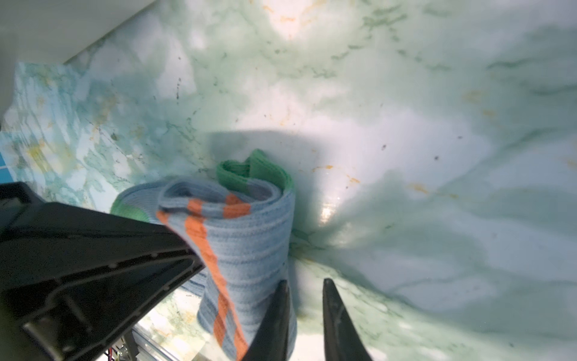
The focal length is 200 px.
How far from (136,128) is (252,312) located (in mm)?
150

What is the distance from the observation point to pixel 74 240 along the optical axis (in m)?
0.09

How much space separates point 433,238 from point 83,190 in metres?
0.34

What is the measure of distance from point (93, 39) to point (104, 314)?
6.50 inches

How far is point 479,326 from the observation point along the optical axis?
3.15 inches

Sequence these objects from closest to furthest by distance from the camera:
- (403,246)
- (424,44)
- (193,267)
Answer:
(424,44), (403,246), (193,267)

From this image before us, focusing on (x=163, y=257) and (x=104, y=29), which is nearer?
(x=163, y=257)

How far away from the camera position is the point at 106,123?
0.554ft

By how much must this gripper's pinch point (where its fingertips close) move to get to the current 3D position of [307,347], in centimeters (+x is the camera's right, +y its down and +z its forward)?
(0.3, 5.4, 3.6)

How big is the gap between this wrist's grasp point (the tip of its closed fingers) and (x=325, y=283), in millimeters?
14

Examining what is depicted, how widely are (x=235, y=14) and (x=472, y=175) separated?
113 mm

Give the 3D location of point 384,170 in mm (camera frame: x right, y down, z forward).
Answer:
(32, -2, 80)

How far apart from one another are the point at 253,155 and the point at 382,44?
0.07 metres

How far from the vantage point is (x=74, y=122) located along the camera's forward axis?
19.6cm

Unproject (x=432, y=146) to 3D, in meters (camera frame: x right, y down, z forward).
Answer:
(0.045, -0.010, 0.071)

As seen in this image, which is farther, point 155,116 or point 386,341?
point 155,116

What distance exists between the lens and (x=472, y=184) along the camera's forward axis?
0.225 feet

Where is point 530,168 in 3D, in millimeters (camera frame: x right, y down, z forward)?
(69, -2, 61)

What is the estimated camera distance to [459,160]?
0.224ft

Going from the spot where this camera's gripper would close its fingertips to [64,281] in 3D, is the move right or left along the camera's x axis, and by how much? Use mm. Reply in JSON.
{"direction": "left", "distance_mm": 91}

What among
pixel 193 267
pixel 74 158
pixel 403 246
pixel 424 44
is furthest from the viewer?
pixel 74 158

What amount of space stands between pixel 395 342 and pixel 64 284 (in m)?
0.14

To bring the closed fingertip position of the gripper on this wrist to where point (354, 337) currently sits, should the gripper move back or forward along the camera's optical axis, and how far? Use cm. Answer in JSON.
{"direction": "back", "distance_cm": 3.3}

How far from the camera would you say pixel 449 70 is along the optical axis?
63 millimetres

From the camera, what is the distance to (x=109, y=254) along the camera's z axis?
0.287 feet

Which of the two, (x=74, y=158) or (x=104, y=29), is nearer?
(x=104, y=29)

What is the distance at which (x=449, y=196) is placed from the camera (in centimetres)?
7.3
